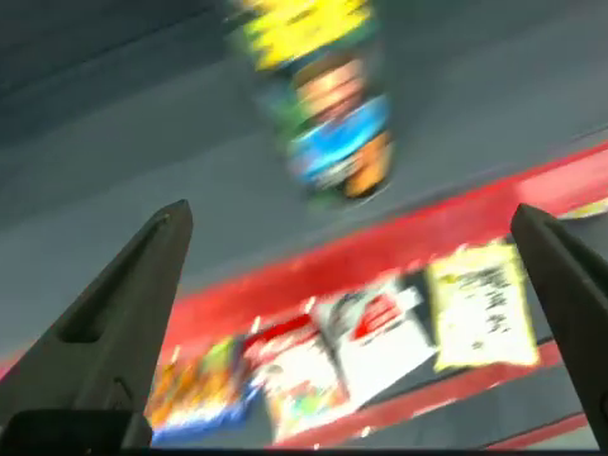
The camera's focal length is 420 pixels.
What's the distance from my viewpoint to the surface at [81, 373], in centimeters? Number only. 7.1
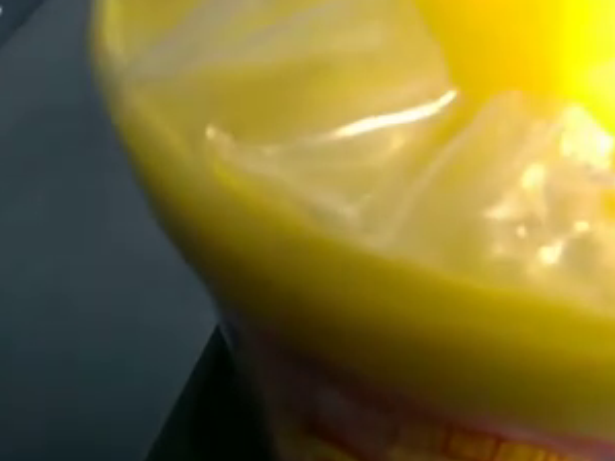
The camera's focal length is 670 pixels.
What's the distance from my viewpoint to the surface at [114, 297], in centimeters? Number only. 27.8
